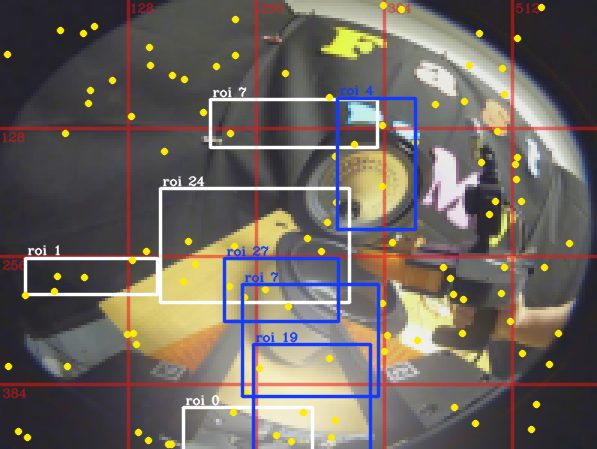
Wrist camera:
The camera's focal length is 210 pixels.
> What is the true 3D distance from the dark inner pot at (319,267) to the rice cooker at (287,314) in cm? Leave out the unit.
18.9
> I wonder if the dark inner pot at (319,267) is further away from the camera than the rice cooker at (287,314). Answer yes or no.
yes
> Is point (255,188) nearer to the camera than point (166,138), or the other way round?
point (166,138)
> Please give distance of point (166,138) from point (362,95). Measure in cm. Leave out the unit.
80.2
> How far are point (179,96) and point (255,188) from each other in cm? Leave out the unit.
54.7
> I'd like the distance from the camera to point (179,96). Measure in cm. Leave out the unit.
47.5
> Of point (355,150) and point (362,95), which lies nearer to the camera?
point (355,150)
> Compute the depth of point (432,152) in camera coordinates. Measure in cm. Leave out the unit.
68.5
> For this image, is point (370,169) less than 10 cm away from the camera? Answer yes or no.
no
